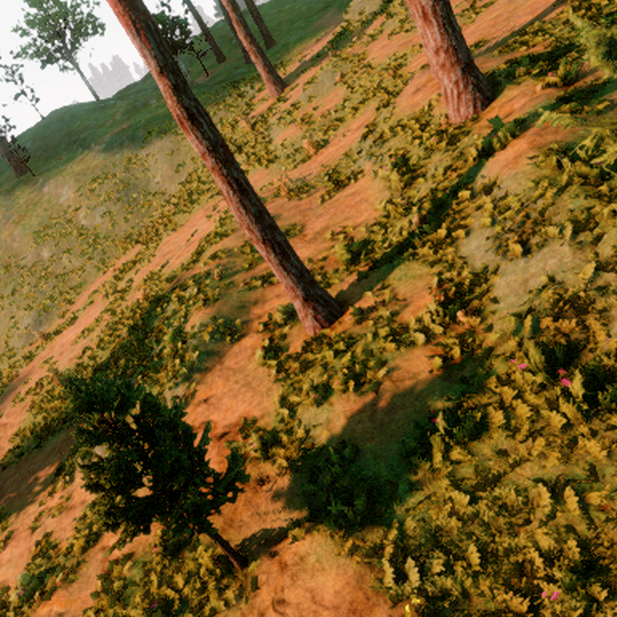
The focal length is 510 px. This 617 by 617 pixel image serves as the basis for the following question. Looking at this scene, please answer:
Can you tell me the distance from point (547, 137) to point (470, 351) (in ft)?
14.8

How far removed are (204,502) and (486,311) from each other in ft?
15.8

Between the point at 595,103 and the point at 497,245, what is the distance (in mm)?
3587

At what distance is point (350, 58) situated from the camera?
24977mm

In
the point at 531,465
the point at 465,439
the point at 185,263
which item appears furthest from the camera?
the point at 185,263

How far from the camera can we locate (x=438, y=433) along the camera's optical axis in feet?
20.7

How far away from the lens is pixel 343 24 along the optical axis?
32.1 meters

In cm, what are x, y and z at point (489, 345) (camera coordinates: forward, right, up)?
(718, 242, -51)

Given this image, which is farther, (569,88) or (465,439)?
(569,88)

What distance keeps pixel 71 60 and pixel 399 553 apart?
63458 millimetres

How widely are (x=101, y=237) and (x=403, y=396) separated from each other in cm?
2905

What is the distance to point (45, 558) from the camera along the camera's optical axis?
10.7 meters

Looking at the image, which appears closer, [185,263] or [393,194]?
[393,194]

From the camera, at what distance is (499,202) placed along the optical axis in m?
8.97

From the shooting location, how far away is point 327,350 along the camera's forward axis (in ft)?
31.0

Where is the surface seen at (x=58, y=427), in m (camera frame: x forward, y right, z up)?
(16.84, -8.64, -4.09)

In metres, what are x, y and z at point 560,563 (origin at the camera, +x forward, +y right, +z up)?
(5.02, 2.37, -2.44)

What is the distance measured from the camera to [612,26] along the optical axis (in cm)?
264

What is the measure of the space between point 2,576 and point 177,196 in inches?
906

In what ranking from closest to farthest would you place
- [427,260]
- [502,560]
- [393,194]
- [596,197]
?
[502,560] → [596,197] → [427,260] → [393,194]

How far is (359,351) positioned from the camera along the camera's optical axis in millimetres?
8860

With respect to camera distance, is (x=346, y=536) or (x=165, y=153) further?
(x=165, y=153)

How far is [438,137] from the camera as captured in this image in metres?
12.9
